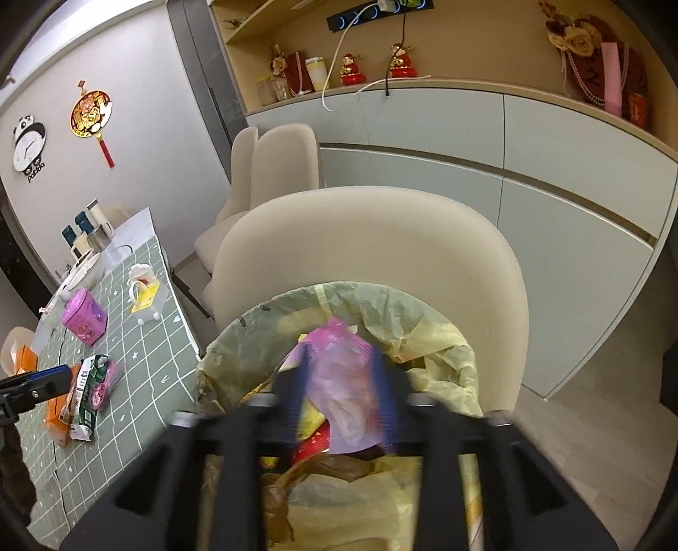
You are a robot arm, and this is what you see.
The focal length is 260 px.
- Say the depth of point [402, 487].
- It's roughly 0.102 m from the lens.
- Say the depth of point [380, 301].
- It's roughly 0.248 m from the lens.
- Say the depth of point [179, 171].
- It's roughly 1.685 m from the lens.
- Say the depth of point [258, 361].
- It's roughly 0.242 m from the lens.
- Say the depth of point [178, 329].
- It's roughly 0.330 m from the lens.
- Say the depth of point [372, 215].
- It's roughly 0.238 m from the lens.
